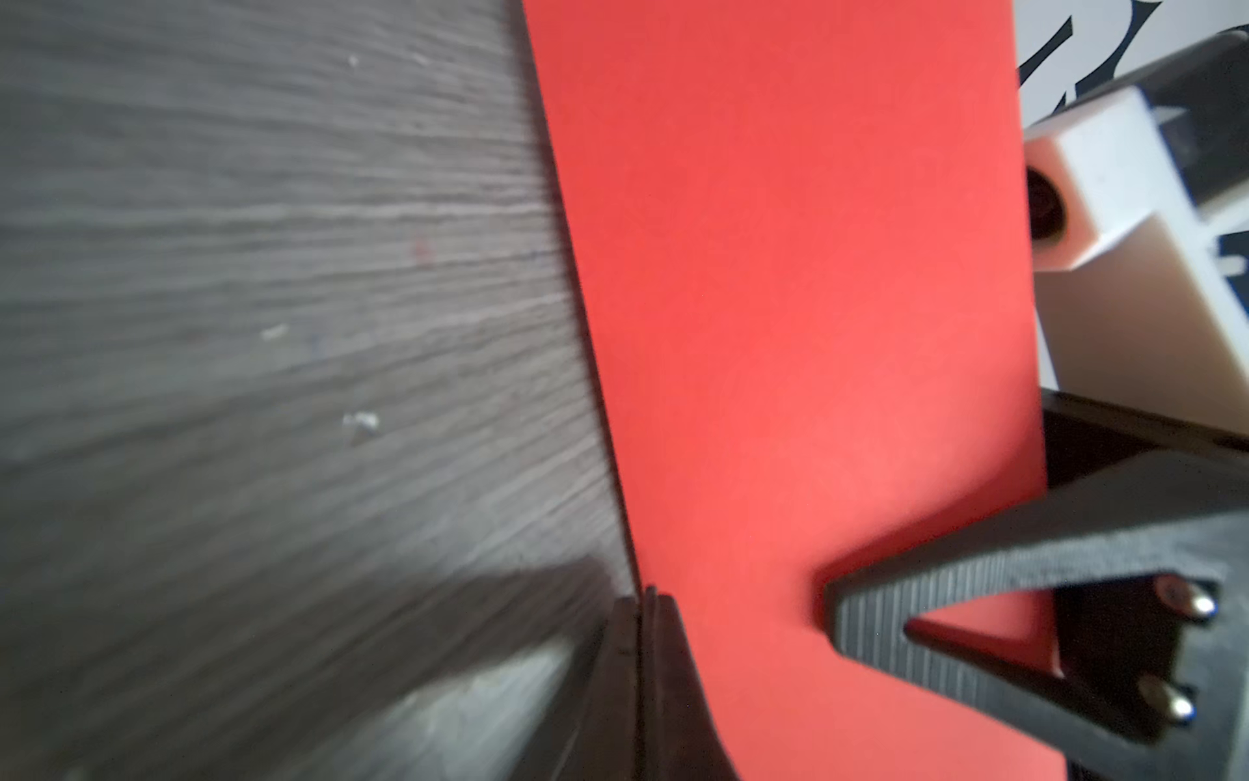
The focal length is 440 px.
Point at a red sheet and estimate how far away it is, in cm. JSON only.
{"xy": [791, 155], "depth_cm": 8.1}
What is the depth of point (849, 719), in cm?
10.1
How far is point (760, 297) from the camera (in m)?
0.087
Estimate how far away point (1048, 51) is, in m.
0.455
